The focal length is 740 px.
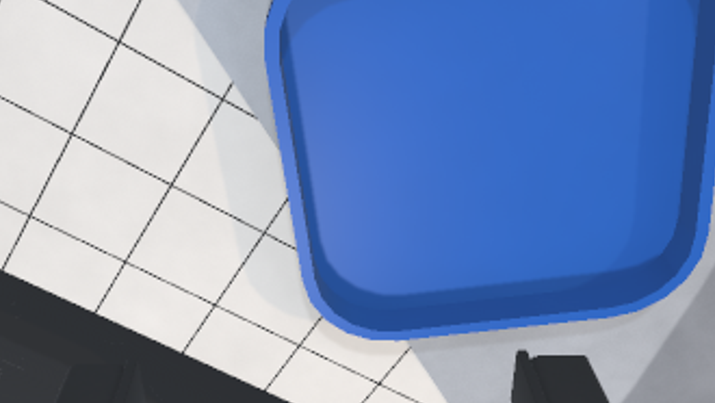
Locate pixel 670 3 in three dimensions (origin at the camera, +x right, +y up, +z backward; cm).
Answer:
(14.4, 9.2, -34.7)

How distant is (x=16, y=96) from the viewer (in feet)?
1.154

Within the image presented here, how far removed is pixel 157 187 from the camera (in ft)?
1.250

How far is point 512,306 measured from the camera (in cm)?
41.6

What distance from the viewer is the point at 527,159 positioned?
0.382 meters

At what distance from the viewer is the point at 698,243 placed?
39.0 centimetres

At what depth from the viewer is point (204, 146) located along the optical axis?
14.62 inches

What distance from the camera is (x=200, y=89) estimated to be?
35.7cm

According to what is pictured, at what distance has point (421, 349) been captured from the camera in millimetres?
443

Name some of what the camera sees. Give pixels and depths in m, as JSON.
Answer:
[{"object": "tray", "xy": [503, 113], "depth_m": 0.369}]
